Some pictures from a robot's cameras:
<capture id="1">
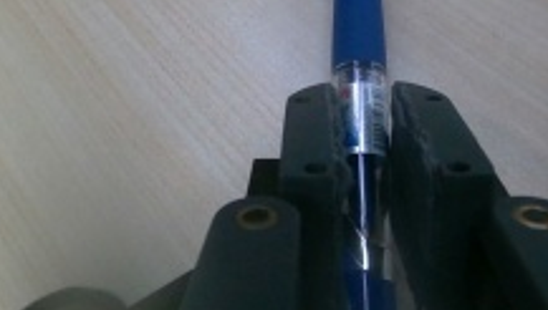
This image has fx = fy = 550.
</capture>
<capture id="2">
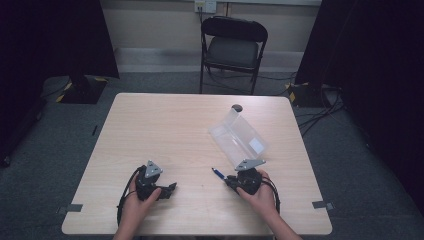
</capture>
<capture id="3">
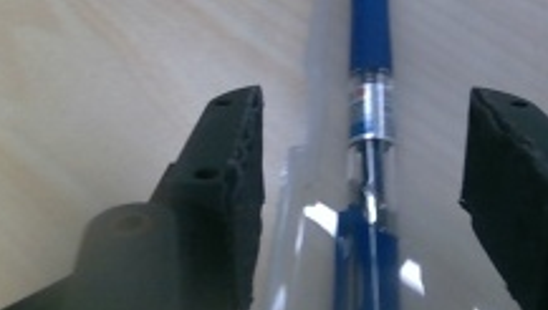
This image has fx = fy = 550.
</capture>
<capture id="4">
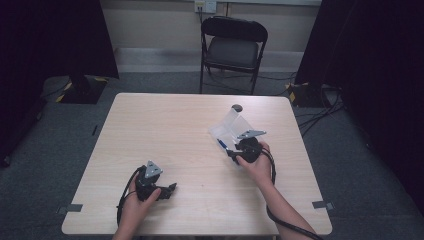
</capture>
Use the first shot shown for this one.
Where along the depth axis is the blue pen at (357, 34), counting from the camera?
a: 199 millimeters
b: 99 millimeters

b

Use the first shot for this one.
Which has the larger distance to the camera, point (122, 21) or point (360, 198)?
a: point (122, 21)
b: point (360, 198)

a

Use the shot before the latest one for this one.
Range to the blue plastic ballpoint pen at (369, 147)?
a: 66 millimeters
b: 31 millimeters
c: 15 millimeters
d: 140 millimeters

d

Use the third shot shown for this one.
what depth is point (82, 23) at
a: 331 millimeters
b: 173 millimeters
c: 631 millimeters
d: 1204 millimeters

b

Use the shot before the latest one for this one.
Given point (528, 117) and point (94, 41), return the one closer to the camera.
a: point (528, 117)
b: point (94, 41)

a

